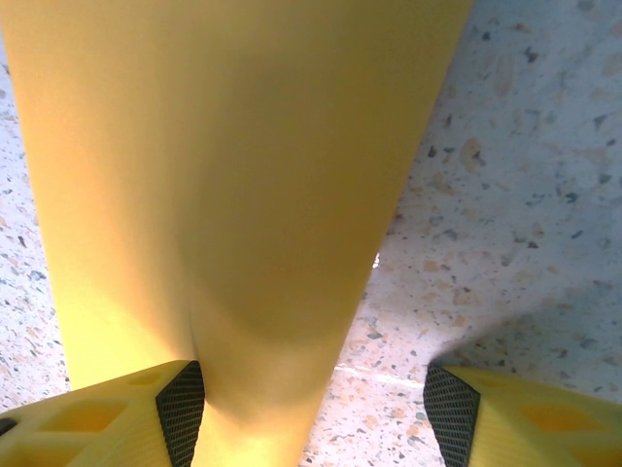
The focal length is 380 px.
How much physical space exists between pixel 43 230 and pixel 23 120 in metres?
0.03

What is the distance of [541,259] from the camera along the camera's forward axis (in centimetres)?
7.0

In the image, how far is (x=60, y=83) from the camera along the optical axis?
8.0 centimetres

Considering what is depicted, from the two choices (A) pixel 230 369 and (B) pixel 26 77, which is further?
(A) pixel 230 369

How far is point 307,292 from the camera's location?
0.286 ft

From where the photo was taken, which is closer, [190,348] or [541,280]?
[541,280]

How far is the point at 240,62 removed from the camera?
0.07m

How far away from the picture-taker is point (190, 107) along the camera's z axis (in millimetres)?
74

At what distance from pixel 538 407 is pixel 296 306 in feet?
0.17

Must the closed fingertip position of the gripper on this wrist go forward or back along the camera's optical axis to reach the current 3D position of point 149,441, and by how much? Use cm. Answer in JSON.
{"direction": "back", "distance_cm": 2.9}

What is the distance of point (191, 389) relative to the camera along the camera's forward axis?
85 millimetres

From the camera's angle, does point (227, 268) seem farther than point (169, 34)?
Yes

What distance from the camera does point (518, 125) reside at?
0.06 m

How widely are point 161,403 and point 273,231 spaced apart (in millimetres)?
39

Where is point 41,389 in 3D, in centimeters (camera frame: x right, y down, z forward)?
(-10.8, 6.0, 14.9)

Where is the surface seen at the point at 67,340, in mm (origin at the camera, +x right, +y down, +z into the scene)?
(-82, 34, 125)

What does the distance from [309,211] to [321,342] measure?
0.114 feet

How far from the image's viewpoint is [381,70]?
62mm

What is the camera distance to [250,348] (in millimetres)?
99

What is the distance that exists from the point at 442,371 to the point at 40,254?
114 millimetres

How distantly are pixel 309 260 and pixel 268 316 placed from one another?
0.02 m

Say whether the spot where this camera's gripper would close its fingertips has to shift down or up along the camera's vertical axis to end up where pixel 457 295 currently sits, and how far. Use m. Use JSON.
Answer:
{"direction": "up", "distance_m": 0.023}

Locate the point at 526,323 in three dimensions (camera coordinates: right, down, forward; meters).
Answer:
(0.044, 0.018, 0.077)

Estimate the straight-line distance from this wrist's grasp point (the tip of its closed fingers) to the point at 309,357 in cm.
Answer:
0.6

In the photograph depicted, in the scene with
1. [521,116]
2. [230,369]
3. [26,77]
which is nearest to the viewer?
[521,116]

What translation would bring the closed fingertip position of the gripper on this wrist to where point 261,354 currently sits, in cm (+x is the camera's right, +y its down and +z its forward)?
(-1.4, -0.4, 0.5)

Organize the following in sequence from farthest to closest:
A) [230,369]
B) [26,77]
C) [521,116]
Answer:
[230,369]
[26,77]
[521,116]
